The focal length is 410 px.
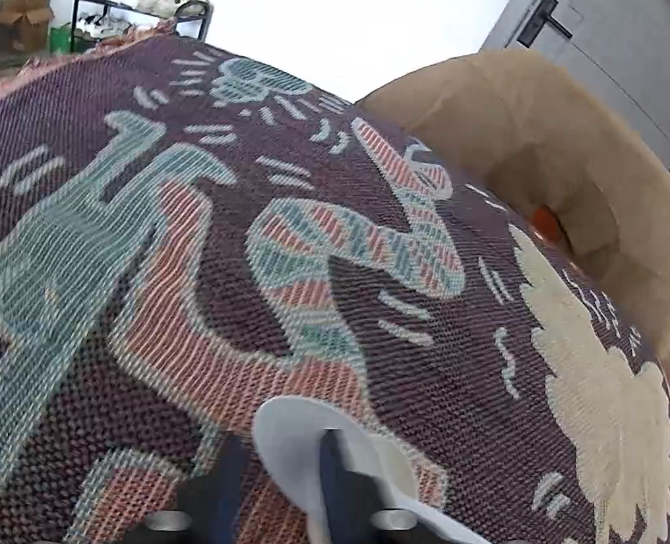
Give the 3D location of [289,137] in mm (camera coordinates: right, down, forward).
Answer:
(-29, -93, 268)

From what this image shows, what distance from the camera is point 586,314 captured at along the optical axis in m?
0.303

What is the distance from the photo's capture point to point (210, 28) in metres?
1.479

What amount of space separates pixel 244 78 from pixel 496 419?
30.8 centimetres

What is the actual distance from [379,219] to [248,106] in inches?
5.12

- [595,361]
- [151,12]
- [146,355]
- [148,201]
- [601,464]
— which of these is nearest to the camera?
[146,355]

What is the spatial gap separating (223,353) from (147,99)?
195mm

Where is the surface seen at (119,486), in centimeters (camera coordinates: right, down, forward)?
(-6.4, 6.3, 9.6)

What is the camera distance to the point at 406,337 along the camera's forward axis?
18.8 cm

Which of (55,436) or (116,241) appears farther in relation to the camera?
(116,241)

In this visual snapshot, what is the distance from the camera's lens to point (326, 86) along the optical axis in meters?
1.528

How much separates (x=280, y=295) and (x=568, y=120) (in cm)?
51.3

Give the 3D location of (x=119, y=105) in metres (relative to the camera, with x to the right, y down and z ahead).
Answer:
(-0.132, -0.114, 0.221)

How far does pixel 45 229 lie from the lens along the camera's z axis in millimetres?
142

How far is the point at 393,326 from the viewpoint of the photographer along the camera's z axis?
188 mm

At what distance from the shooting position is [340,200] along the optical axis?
0.783ft

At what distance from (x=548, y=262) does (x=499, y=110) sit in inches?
10.02

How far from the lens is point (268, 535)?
106 mm

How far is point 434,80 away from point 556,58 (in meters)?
1.086

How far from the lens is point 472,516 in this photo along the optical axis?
0.462 ft

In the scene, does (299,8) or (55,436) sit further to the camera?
(299,8)

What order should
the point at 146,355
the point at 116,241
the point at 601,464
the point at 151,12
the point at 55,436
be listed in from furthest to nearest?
1. the point at 151,12
2. the point at 601,464
3. the point at 116,241
4. the point at 146,355
5. the point at 55,436

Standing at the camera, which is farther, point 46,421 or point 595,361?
point 595,361
